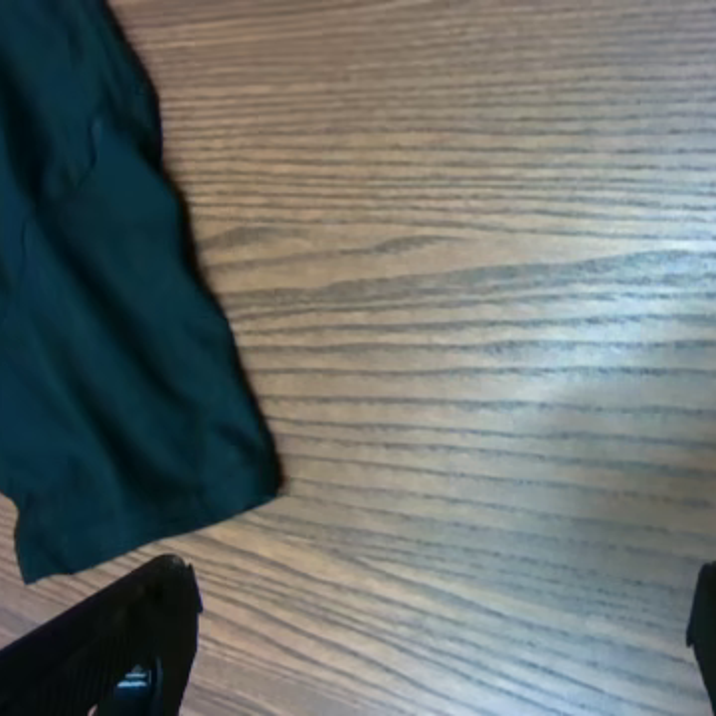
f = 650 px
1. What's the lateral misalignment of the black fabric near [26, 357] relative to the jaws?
left: 0.19 metres
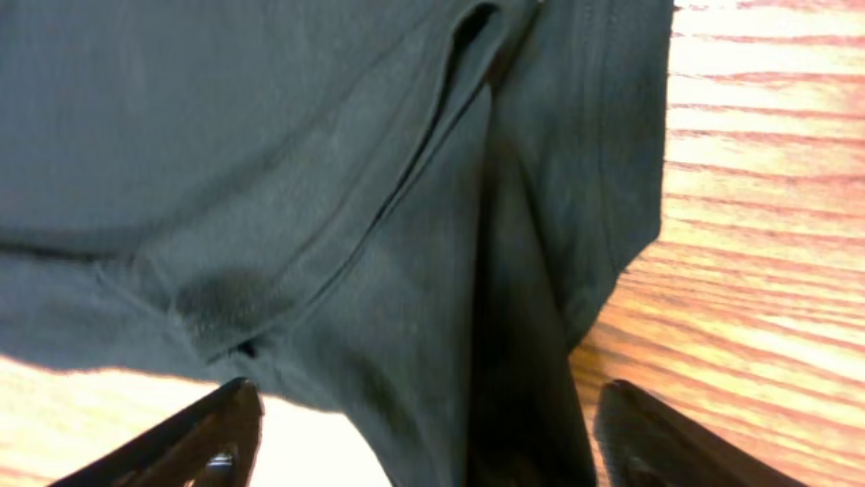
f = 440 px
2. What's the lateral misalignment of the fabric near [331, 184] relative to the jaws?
left: 0.04 metres
